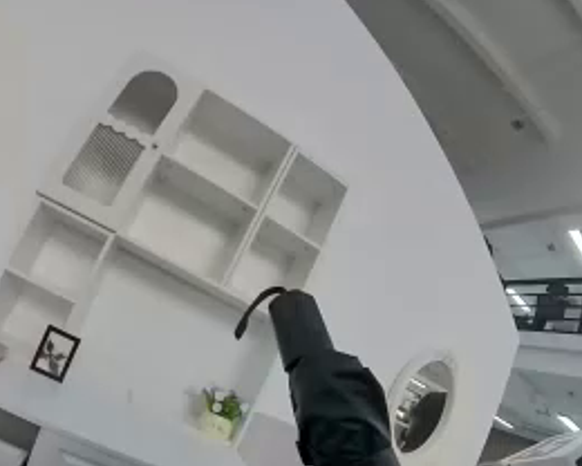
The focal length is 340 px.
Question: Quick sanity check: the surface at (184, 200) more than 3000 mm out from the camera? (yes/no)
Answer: no

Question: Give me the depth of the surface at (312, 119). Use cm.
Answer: 180.1 cm

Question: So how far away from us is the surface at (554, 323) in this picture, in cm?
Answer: 448.5 cm

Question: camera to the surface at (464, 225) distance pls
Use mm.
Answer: 2229 mm

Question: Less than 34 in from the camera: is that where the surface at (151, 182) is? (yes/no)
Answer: no

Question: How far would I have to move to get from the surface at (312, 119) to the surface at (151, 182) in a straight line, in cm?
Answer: 89.6 cm

